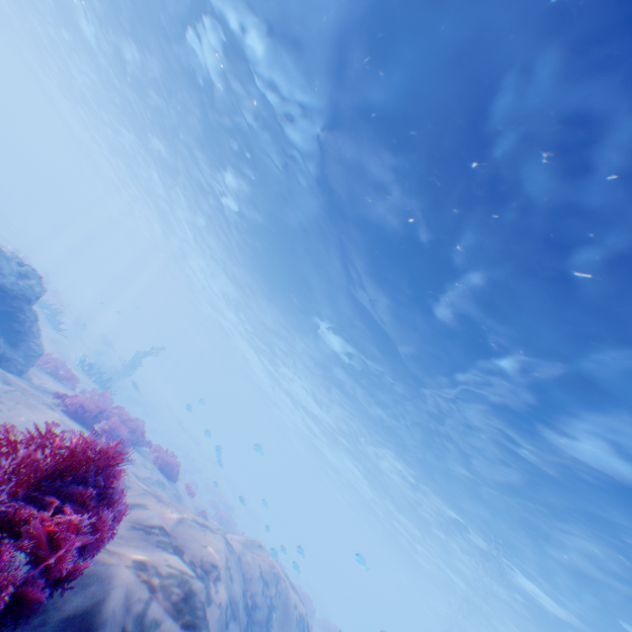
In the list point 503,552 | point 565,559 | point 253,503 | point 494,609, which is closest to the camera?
point 565,559

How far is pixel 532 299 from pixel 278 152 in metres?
11.4

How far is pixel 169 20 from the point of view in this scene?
48.2 ft

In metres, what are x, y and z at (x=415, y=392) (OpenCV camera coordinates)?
(5.30, 4.08, 17.23)

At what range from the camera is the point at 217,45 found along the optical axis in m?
13.2

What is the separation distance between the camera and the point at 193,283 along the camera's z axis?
157 feet

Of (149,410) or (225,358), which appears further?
(225,358)

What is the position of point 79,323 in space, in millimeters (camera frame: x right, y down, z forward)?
(-21192, 696, 28930)

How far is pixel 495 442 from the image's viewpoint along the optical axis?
14.4 m

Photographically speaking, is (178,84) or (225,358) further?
(225,358)

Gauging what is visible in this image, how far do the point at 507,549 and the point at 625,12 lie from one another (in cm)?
2500

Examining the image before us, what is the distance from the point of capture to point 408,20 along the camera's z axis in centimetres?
760

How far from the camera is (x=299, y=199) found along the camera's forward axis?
49.4 feet

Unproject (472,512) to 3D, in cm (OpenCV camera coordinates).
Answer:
(997, 1259, 2060)

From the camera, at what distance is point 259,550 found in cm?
908

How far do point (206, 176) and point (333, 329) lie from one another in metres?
13.3

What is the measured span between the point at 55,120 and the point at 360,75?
242ft

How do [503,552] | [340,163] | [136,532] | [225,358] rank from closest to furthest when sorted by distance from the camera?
[136,532] < [340,163] < [503,552] < [225,358]

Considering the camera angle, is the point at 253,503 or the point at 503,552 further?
the point at 253,503

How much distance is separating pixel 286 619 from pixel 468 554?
82.9ft

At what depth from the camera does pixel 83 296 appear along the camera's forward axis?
44.7 m

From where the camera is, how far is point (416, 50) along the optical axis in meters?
7.82

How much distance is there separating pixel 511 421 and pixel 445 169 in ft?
32.9
